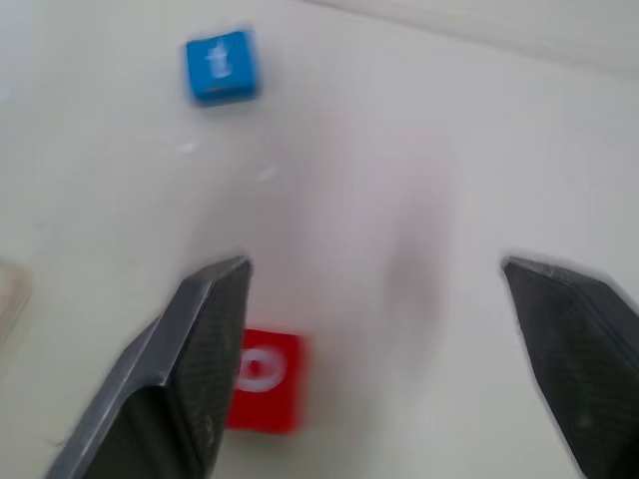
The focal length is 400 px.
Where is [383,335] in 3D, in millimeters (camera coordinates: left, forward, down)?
(-23, 128, 31)

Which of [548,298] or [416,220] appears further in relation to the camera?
[416,220]

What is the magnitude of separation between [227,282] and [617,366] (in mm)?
69

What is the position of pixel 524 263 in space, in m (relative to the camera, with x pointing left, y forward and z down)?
(-0.048, 0.089, 0.006)

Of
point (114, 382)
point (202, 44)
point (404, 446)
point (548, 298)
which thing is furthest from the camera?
point (202, 44)

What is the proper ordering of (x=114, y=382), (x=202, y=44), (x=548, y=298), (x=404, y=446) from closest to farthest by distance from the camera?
(x=114, y=382) → (x=548, y=298) → (x=404, y=446) → (x=202, y=44)

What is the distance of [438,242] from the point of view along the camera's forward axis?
140 millimetres

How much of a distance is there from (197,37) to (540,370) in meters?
0.174

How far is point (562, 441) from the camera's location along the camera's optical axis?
0.098 meters

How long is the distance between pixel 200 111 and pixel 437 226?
10.3cm

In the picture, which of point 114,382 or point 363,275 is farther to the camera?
point 363,275

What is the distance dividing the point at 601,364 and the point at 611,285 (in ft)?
0.048

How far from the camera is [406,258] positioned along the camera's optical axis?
0.138 meters

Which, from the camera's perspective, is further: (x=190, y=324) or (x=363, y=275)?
(x=363, y=275)

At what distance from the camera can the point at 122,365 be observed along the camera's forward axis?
6.0cm

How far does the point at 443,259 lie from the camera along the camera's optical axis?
0.451ft

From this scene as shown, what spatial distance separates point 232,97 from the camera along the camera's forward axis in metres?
0.159

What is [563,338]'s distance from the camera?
73 mm

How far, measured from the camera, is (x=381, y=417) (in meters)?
0.119

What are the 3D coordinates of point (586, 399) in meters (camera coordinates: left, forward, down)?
(-0.048, 0.068, 0.028)

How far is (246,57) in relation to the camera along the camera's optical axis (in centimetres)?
15.9

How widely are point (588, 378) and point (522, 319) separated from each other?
0.067 ft

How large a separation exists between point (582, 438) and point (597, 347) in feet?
0.058
